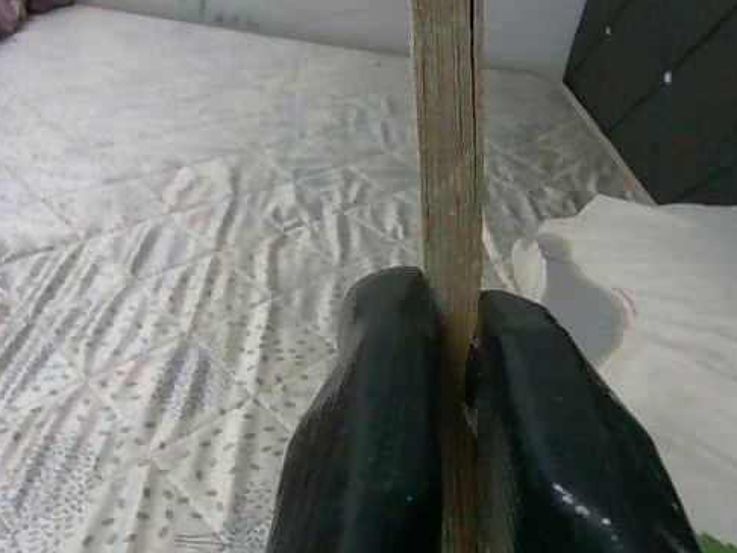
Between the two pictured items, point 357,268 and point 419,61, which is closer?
point 419,61

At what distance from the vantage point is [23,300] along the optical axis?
1.984 ft

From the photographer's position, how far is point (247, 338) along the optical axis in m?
0.604

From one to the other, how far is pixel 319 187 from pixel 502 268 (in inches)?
10.78

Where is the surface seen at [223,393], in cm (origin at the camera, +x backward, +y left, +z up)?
(-54.9, 12.6, -10.2)

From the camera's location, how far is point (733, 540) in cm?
35.3

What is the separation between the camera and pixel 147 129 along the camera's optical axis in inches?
35.30

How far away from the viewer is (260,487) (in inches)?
18.97

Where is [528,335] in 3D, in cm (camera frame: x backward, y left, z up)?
(-7.6, -2.0, -0.7)

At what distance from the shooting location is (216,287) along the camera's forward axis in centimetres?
65.6

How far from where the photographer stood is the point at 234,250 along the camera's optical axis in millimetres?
709

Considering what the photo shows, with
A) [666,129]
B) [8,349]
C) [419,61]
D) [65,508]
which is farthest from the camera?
[666,129]

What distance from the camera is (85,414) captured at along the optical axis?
20.20 inches

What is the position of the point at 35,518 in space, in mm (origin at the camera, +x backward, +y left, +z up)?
(-443, 230, -168)

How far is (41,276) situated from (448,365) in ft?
2.086

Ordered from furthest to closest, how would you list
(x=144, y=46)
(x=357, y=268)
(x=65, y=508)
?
1. (x=144, y=46)
2. (x=357, y=268)
3. (x=65, y=508)

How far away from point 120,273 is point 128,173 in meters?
0.203

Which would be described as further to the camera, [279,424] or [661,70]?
[661,70]

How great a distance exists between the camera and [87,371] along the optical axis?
547 mm

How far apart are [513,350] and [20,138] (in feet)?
2.999

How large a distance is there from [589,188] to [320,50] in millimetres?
637

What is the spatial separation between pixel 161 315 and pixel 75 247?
0.146 metres
